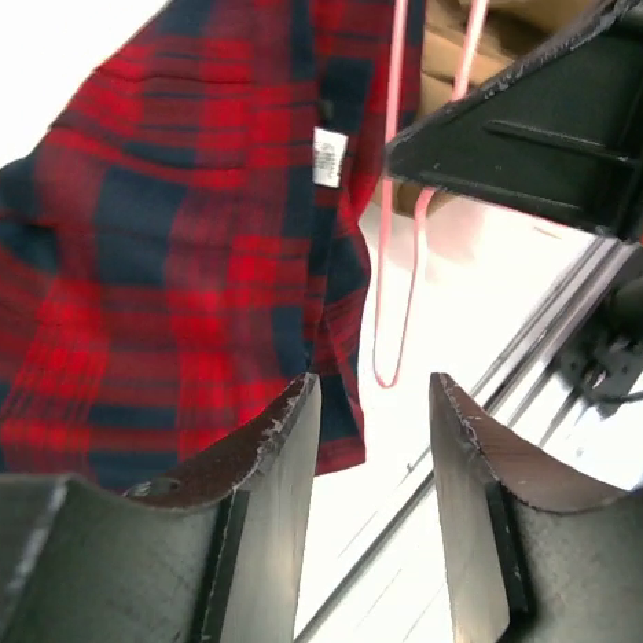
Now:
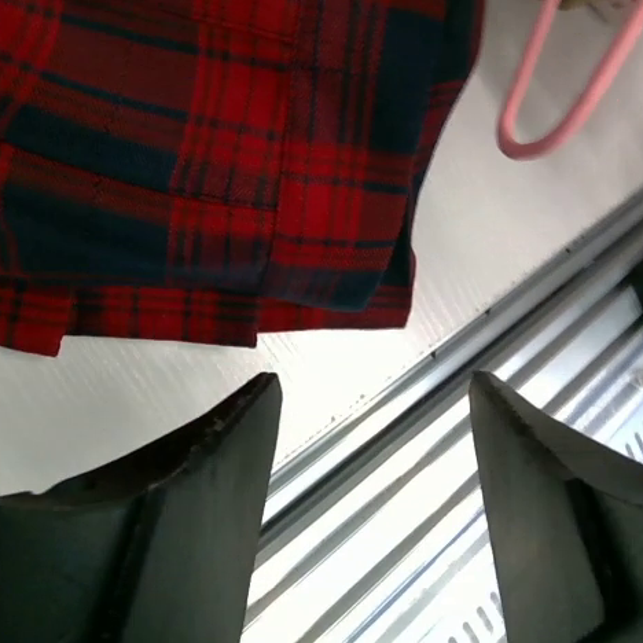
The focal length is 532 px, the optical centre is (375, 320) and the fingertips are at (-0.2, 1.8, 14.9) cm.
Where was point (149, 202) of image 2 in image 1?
[165, 439]
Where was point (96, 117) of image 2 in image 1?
[132, 398]
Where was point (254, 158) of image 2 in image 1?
[219, 400]
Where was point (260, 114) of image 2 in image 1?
[218, 374]
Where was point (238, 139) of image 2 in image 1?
[209, 391]
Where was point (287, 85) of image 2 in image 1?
[229, 355]
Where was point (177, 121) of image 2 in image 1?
[175, 388]
